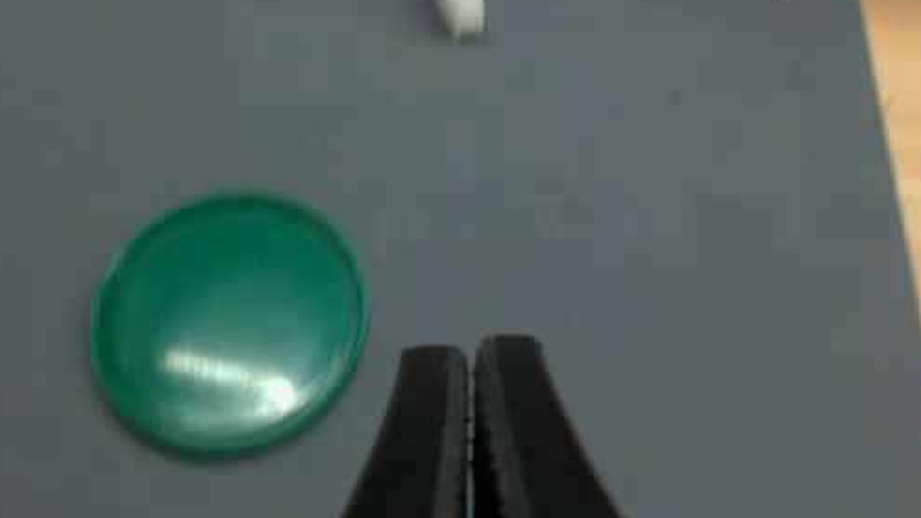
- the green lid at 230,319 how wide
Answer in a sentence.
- The real width of the green lid at 230,319 is roughly 8.5 centimetres.
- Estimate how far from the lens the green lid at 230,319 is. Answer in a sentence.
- Along the camera's viewing axis, the green lid at 230,319 is 35.8 centimetres out.
